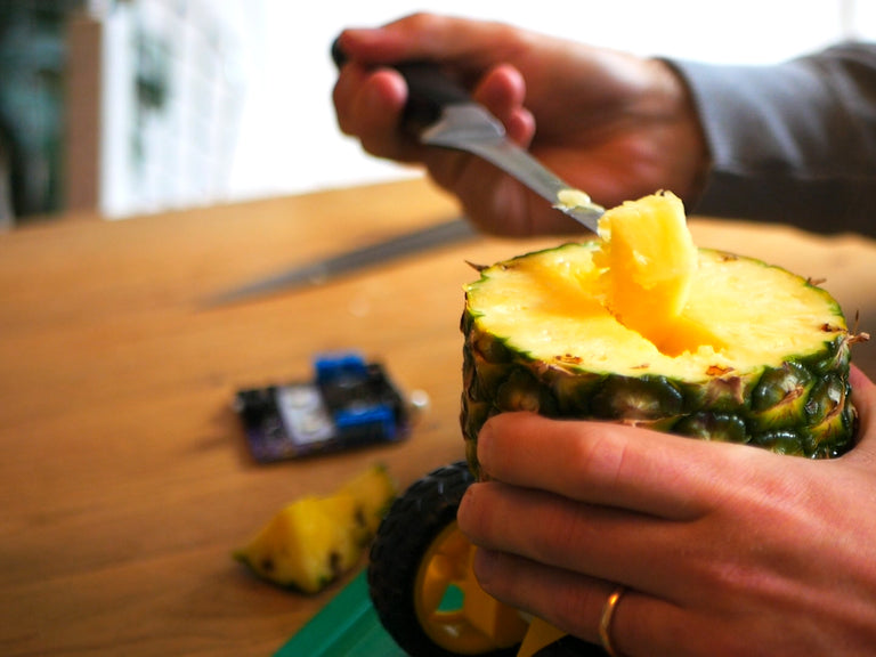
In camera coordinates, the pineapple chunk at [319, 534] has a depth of 0.494 metres.
